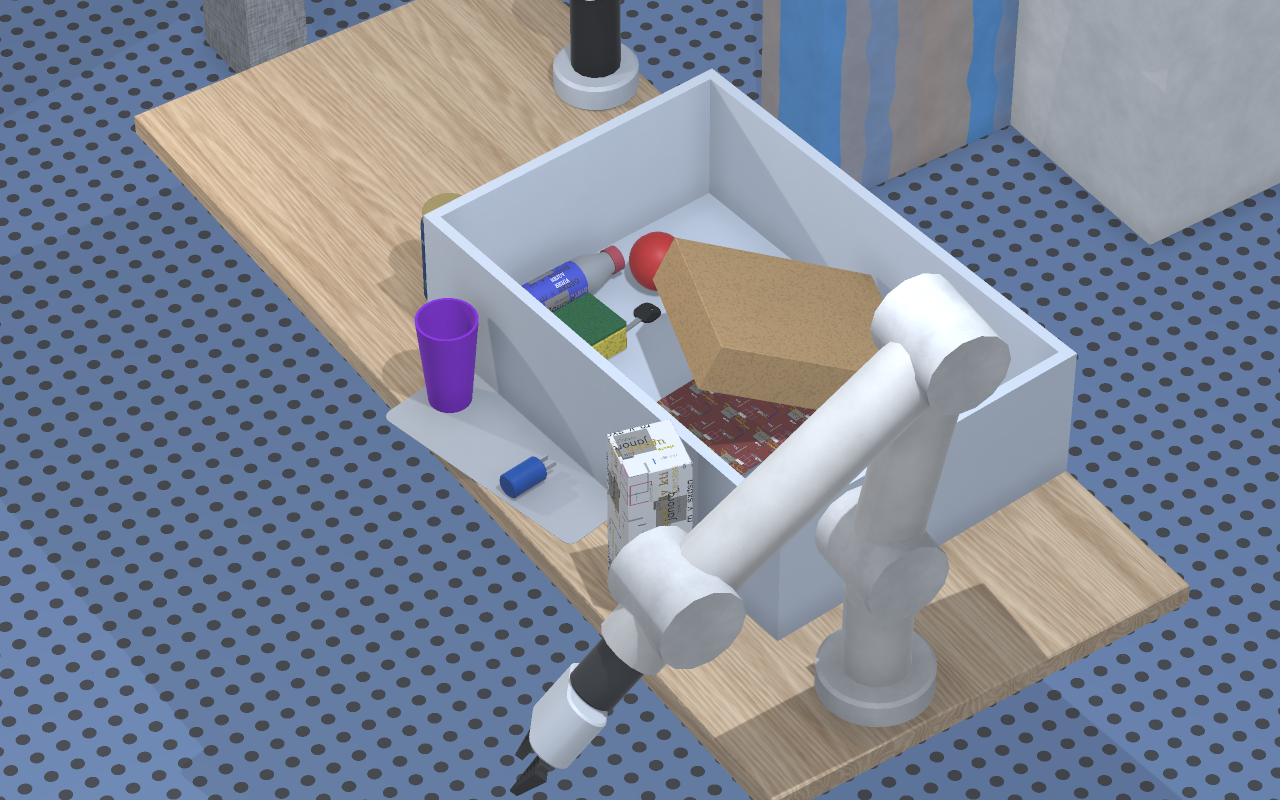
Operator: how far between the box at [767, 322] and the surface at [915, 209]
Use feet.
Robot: 5.6 feet
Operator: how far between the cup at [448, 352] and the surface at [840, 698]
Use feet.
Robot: 2.0 feet
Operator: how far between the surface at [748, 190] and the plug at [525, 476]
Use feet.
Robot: 1.6 feet
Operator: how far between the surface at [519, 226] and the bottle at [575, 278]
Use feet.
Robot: 0.3 feet
